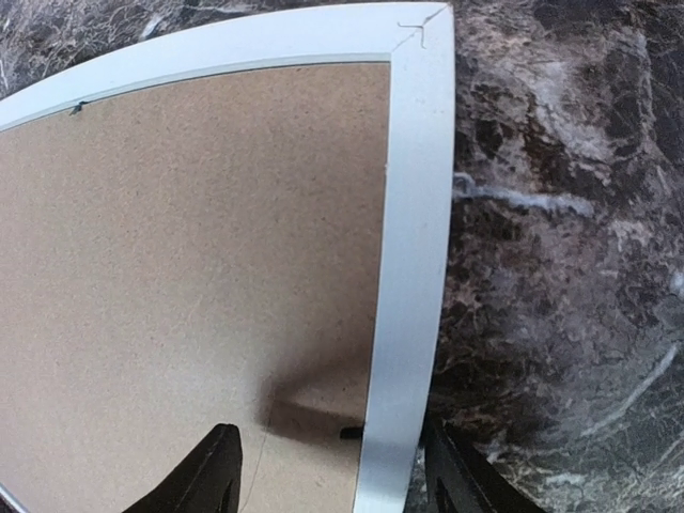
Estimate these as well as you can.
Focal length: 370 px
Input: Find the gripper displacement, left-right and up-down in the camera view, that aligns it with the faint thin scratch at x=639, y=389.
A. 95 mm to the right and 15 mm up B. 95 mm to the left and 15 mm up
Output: A
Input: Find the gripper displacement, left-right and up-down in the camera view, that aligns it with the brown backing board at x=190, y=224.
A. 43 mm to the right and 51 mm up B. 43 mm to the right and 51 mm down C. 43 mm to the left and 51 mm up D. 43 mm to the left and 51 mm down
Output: C
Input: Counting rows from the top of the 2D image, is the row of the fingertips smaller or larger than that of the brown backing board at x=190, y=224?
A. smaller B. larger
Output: B
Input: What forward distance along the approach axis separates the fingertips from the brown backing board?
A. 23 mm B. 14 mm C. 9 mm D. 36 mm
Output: D
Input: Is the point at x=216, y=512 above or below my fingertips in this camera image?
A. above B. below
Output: B
